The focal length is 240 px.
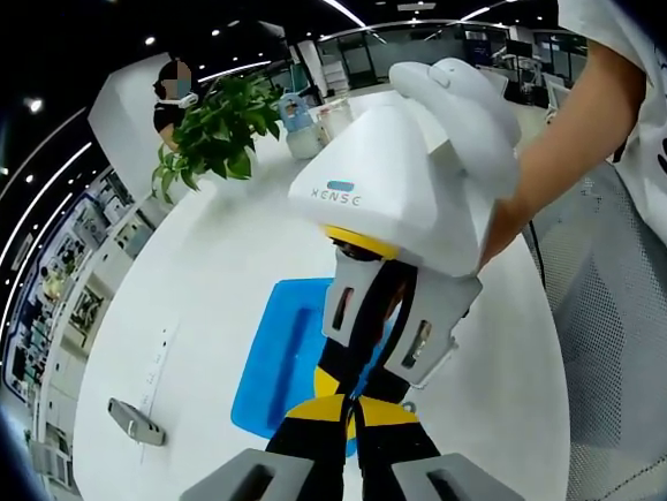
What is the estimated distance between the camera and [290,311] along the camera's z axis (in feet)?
0.943

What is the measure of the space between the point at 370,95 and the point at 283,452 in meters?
1.550

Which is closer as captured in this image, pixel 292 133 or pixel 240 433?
pixel 240 433

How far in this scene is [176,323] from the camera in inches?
15.29

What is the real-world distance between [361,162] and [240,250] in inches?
17.40

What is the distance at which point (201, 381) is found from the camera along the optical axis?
0.918ft

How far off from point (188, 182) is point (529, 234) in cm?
75.2

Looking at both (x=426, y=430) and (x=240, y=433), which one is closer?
(x=426, y=430)

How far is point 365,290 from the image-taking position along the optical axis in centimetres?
13.5

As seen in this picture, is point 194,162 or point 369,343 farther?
point 194,162

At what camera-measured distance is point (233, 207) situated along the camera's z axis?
0.635 meters

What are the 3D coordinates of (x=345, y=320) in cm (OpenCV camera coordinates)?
(0.7, 4.2, 14.2)

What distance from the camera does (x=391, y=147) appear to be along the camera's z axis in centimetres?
6.9

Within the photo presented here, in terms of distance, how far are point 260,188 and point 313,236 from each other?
33.4 cm

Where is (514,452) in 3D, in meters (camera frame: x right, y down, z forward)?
(0.159, 0.176, 0.112)

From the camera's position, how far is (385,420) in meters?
0.076

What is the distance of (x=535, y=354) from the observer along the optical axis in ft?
0.546
